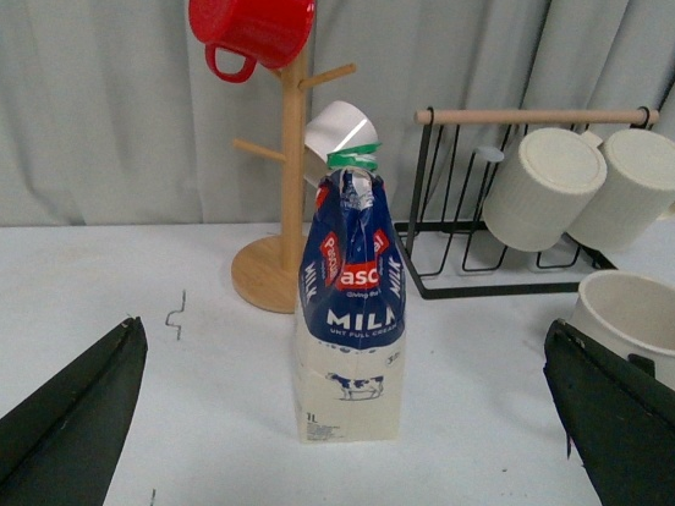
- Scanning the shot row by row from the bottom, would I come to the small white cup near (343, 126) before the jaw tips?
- no
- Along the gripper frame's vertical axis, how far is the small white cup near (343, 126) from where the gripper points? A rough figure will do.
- 0.09 m down
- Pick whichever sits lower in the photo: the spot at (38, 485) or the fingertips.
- the spot at (38, 485)
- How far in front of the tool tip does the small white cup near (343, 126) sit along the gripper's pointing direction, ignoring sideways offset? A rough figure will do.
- 0.37 m
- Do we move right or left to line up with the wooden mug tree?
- left
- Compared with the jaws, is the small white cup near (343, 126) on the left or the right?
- right
